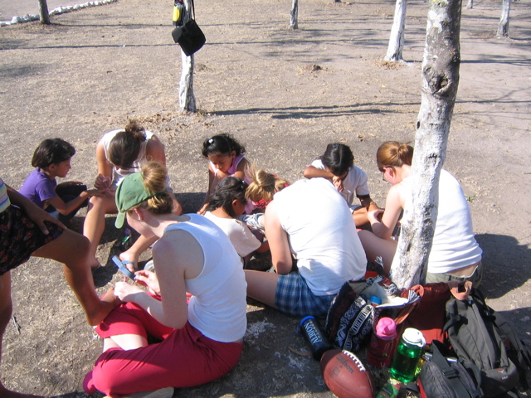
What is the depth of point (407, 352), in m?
2.471
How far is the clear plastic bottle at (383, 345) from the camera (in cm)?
257.4
